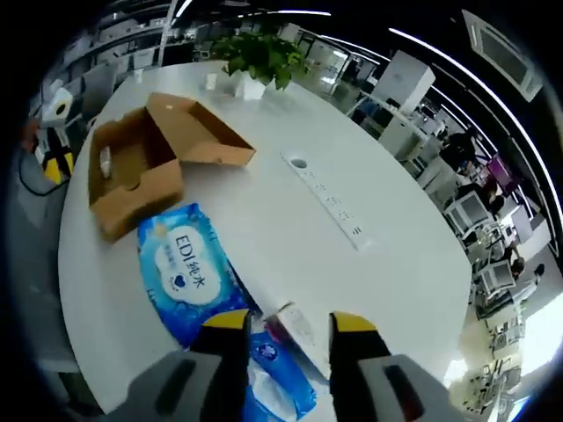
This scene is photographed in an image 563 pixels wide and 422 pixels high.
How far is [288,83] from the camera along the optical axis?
0.502 meters

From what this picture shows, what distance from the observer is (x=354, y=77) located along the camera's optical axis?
3.999 m

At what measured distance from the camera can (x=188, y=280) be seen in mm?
192

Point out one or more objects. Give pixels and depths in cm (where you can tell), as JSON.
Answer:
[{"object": "power strip", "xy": [330, 200], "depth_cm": 39.9}, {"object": "shoe box", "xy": [132, 171]}, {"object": "table", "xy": [396, 264], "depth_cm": 36.3}, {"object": "potted plant", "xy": [255, 57]}, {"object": "blue wipes pack", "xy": [185, 281], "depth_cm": 19.0}, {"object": "small white carton", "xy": [295, 321], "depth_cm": 18.3}]

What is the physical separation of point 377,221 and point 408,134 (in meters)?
2.692

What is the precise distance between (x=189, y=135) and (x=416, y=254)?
0.608 metres

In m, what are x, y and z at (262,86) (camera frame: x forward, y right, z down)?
(0.568, -0.107, -0.546)

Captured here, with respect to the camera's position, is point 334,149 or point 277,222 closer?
point 277,222

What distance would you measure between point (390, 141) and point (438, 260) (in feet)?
8.882

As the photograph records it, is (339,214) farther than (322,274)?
Yes

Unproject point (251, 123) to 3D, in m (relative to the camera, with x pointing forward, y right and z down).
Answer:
(0.488, -0.116, -0.309)

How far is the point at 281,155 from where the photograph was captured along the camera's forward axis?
17.26 inches

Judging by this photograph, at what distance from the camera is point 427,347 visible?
0.862 feet

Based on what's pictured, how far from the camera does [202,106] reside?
1.247 ft

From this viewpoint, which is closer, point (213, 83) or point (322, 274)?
point (322, 274)

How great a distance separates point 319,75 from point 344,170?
5.526 meters

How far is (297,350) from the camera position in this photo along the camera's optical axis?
170 millimetres

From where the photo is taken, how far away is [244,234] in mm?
290
